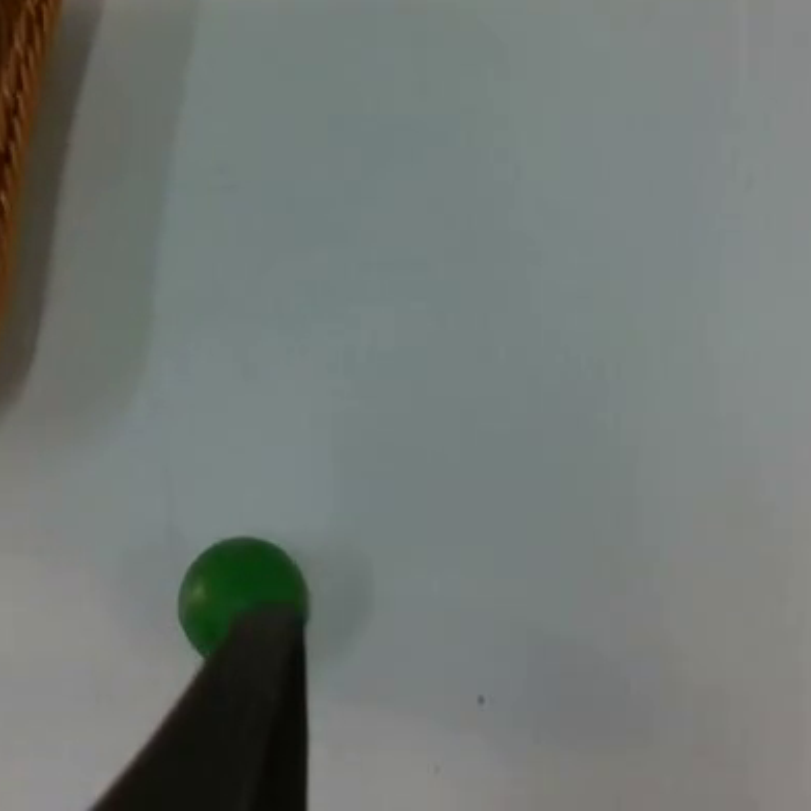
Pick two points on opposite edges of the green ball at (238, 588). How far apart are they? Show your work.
Real size ≈ 4.1 cm
Endpoints: (178, 612), (296, 566)
Size in pixels = sqrt((296 - 178)^2 + (612 - 566)^2) = 127 px
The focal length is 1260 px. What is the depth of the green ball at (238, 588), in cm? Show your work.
Depth = focal length * real size / size in pixels = 1260 * 4.1 / 127 = 40.7 cm
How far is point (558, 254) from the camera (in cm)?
51.8
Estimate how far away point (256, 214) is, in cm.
54.0
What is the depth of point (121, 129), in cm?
57.3
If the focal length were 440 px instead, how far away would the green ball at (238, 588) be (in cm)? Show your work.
Depth = focal length * real size / size in pixels = 440 * 4.1 / 127 = 14.2 cm
